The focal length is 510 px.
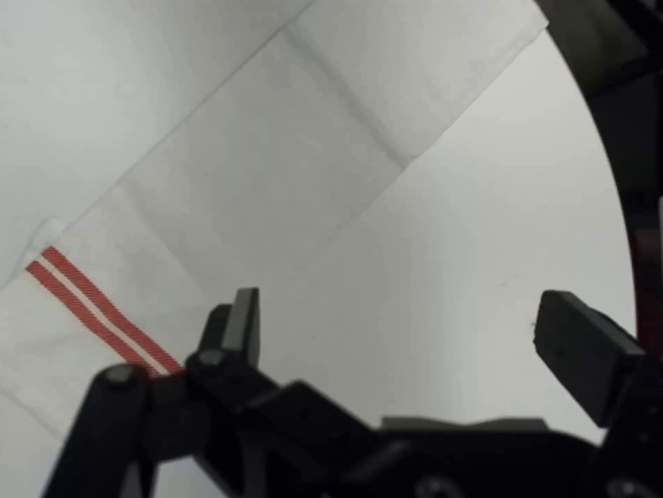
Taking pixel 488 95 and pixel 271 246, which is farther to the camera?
pixel 488 95

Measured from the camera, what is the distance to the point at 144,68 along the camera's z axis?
352 millimetres

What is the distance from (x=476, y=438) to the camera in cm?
9.6

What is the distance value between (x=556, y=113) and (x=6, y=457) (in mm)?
505

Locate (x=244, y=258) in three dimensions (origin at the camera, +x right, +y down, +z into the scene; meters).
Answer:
(-0.066, 0.007, 0.379)

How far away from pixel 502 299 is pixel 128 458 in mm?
397

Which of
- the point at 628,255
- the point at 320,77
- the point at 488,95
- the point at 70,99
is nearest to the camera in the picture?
the point at 70,99

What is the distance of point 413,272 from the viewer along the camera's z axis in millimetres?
416

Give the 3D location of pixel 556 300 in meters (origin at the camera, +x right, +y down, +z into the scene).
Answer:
(0.067, 0.015, 0.155)

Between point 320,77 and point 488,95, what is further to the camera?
point 488,95

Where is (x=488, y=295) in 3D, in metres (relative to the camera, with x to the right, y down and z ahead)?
(0.132, 0.039, 0.434)

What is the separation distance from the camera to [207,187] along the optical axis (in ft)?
1.21

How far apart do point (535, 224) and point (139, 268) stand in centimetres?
32.4

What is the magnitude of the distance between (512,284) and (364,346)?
0.14 meters

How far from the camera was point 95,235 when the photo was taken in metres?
0.35

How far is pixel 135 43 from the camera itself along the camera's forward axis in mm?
350

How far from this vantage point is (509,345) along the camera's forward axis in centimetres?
44.3

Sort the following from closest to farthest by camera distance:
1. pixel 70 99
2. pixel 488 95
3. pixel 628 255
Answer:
pixel 70 99 < pixel 488 95 < pixel 628 255

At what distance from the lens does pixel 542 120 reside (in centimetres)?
43.9

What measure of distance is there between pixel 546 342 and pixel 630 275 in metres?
0.37

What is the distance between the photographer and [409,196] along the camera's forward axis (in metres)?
0.41

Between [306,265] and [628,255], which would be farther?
[628,255]

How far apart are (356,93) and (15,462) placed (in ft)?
1.21
